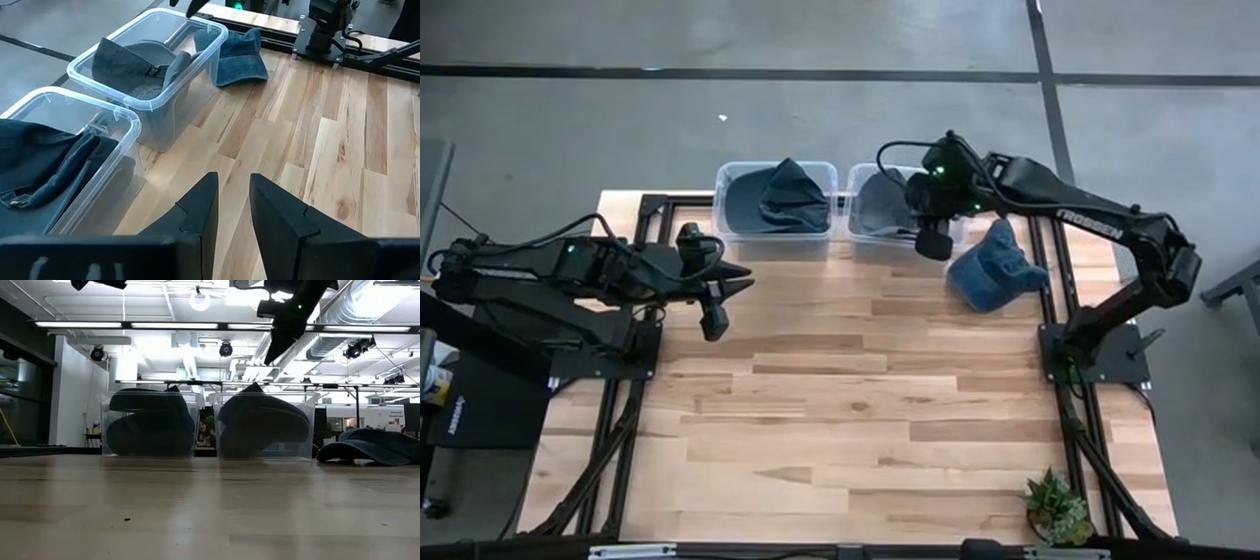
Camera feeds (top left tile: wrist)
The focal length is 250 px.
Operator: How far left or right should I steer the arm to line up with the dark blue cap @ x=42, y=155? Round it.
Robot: 10 in left or so.
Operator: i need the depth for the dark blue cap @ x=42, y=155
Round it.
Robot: The dark blue cap @ x=42, y=155 sits about 14 in away.
